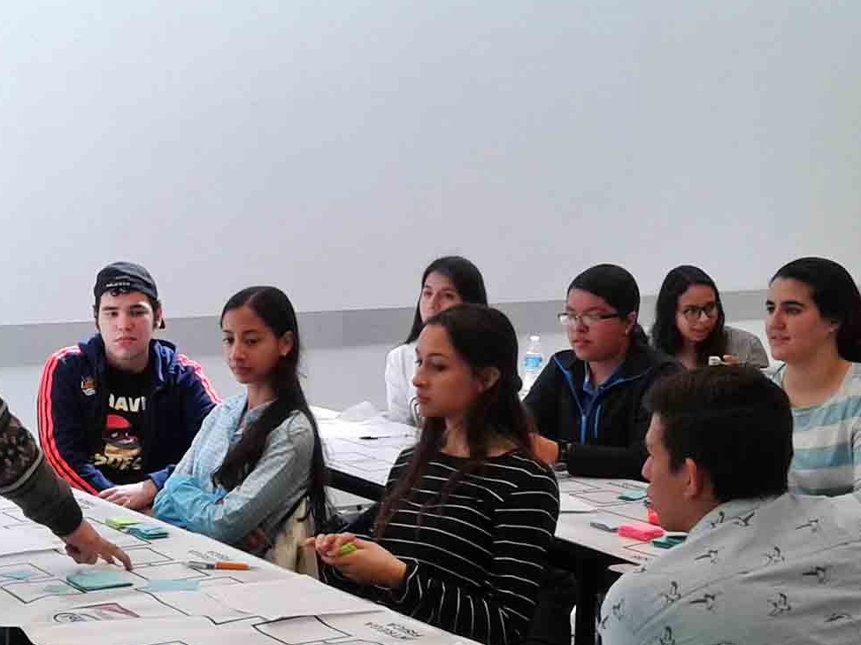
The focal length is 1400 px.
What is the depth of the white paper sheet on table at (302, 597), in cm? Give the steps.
Edges: (209, 591), (375, 609)
Real size ≈ 30.1 cm
Size in the image = sqrt((375 - 209)^2 + (609 - 591)^2) = 167 px
Depth = focal length * real size / size in the image = 1400 * 30.1 / 167 = 252.3 cm
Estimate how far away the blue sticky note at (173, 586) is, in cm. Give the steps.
Edges: (139, 588), (200, 584)
Real size ≈ 11.5 cm
Size in the image = sqrt((200 - 139)^2 + (588 - 584)^2) = 61 px
Depth = focal length * real size / size in the image = 1400 * 11.5 / 61 = 263.9 cm
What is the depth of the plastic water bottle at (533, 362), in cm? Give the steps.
Edges: (540, 336), (522, 395)
Real size ≈ 24.4 cm
Size in the image = sqrt((540 - 522)^2 + (395 - 336)^2) = 62 px
Depth = focal length * real size / size in the image = 1400 * 24.4 / 62 = 551.0 cm
